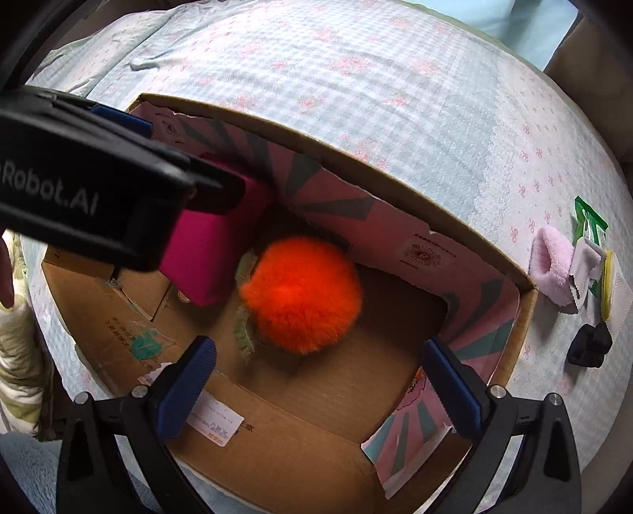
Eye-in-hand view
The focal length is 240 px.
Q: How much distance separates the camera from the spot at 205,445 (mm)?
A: 95
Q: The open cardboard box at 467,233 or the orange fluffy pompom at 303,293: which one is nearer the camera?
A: open cardboard box
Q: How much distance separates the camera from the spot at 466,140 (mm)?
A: 203
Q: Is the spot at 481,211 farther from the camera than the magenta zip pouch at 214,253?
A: Yes
